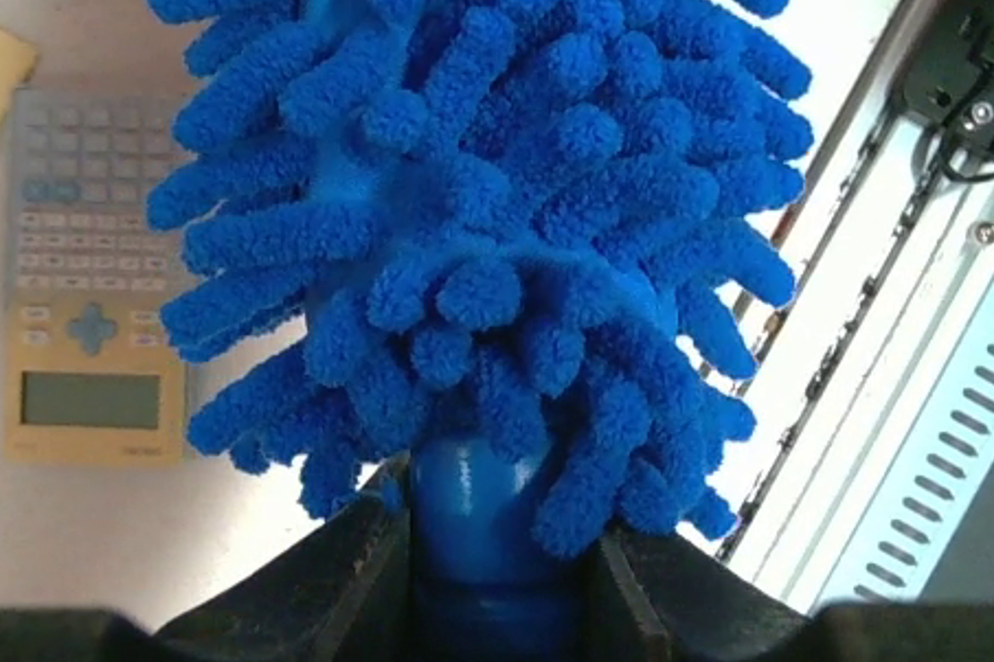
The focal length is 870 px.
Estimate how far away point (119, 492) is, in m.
0.38
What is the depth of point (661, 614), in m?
0.08
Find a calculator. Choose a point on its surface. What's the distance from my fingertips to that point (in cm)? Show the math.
Where the fingertips would meet: pixel (497, 464), depth ≈ 14.9 cm
Calculator: pixel (95, 373), depth ≈ 36.4 cm
Forward = object depth − fingertip depth = 36.4 − 14.9 = 21.5 cm
Right of the fingertips ≈ -17.3 cm
Down from the fingertips ≈ -1.2 cm
Straight-line distance = √(forward² + right² + down²) = √(21.5² + (-17.3)² + (-1.2)²) = 27.6 cm
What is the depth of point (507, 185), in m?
0.10
